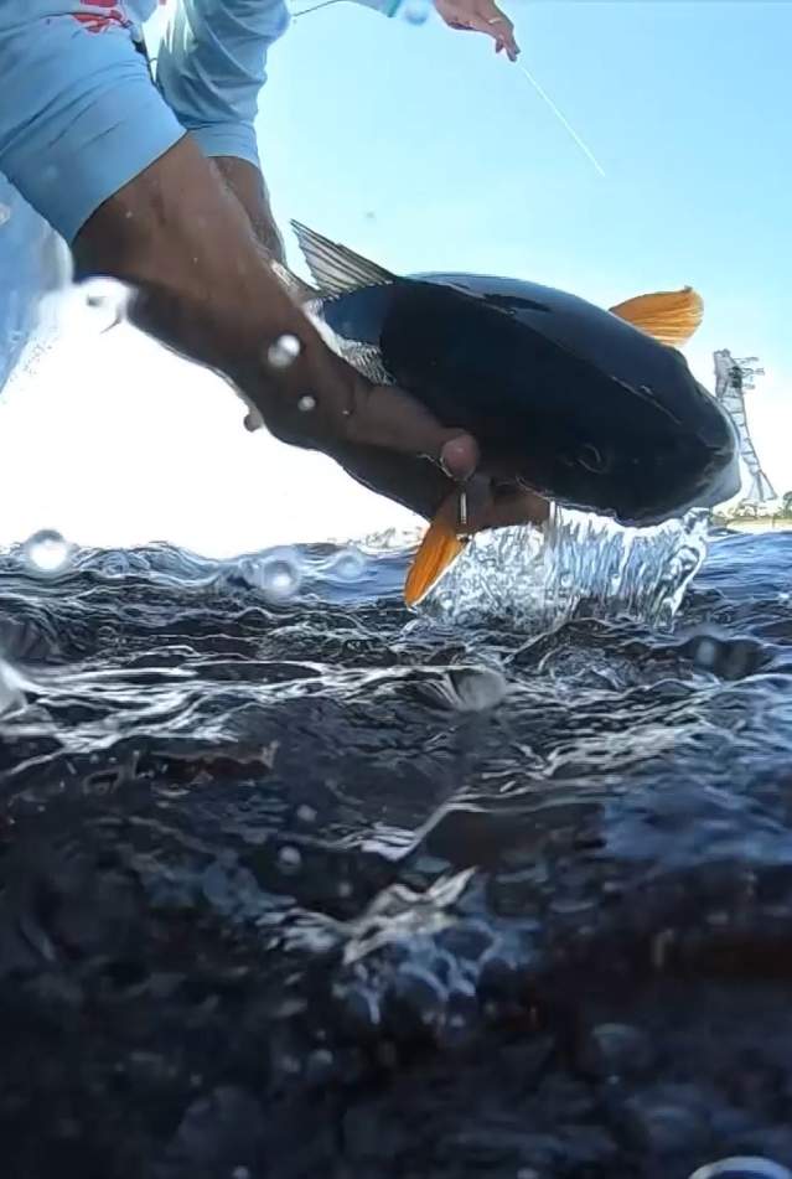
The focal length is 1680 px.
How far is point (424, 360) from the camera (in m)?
1.708
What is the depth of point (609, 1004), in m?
1.121
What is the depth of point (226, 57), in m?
2.233
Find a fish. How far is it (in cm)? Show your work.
Position in the image: (537, 388)
Edge pixels: (314, 291), (738, 474)
Span in pixels = √((738 - 314)² + (474 - 291)²) = 462 px
True span ≈ 46.0 cm
Distance from the camera = focal length · true span / span in pixels = 1680 · 46.0 / 462 = 167.3 cm
